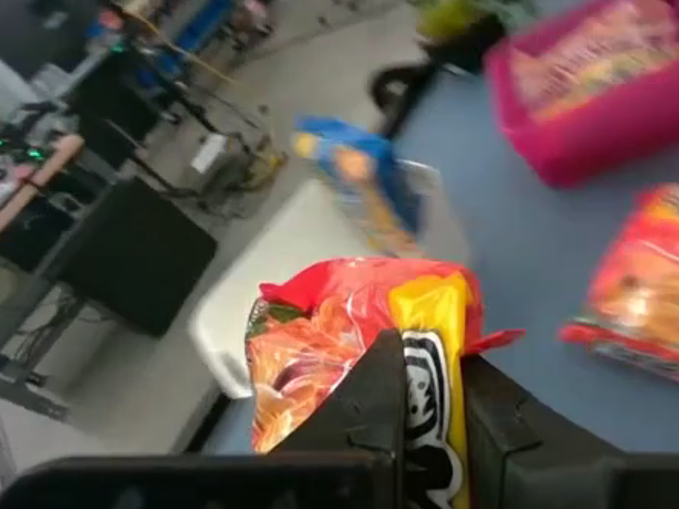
Would you say the point at (162,503) or the point at (390,401) is farther from the camera? Tell me briefly. Probably the point at (390,401).
Can you tell how far the point at (607,410) is from the camera (mm)? Tell me briefly. Depth: 243 mm.
camera to the point at (517,314) distance pls
Report lengths in mm. Tell me briefly. 313 mm from the camera.
What's the depth of the point at (17,408) in this frame (mm)? Tell me briefly. Its depth is about 3096 mm.
Tell me the distance from the viewpoint to the point at (170,234). Report lengths in mm. Tell me briefly. About 2504 mm from the camera.
